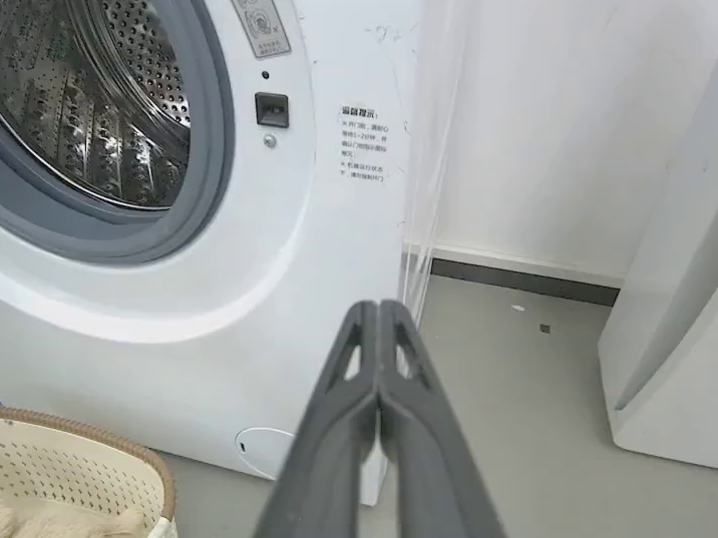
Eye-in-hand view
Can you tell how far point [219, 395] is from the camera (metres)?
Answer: About 0.51 metres from the camera.
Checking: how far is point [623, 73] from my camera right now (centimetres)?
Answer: The depth is 70 centimetres.
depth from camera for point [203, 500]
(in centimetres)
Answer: I'd estimate 60 centimetres.
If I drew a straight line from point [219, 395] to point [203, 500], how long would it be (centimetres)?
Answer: Roughly 19 centimetres.
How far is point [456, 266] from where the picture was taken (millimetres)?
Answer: 969 millimetres or so.
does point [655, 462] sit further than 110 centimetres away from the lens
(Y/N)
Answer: N
